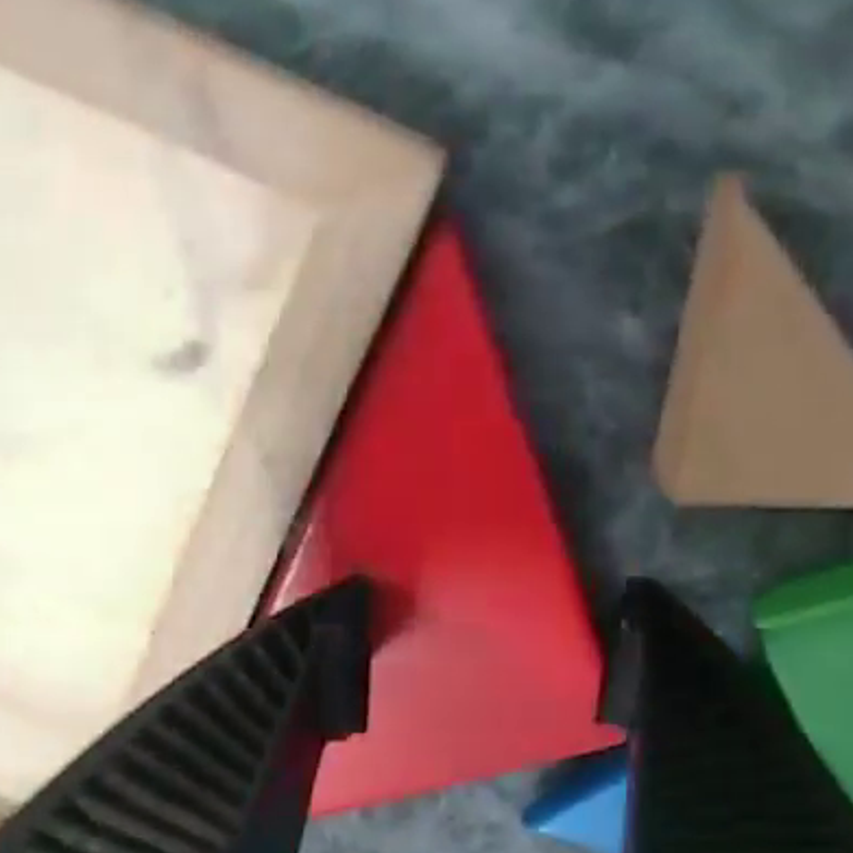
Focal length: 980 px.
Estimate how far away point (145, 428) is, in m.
0.112
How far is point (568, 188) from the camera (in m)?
0.097
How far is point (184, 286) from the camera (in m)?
0.104
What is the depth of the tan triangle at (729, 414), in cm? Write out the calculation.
Actual span ≈ 2.4 cm
Endpoints: (653, 466), (845, 337)
Span in pixels = √((845 − 653)² + (466 − 337)²) = 231 px
Depth = focal length × actual span ÷ span in pixels = 980 × 2.4 ÷ 231 = 10.2 cm
